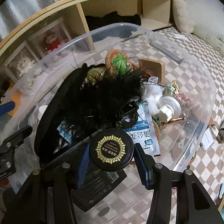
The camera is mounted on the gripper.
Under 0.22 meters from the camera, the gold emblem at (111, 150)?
yes
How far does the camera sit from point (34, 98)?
0.368 meters
